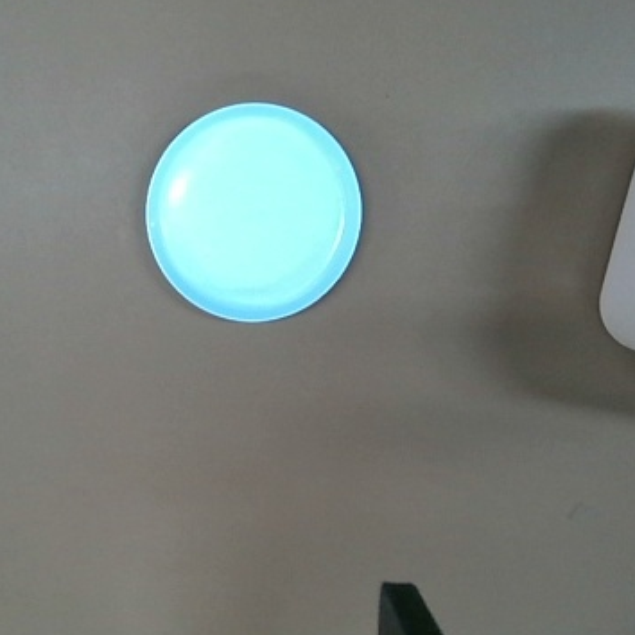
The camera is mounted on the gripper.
The width of the light blue plate is 18.5 centimeters.
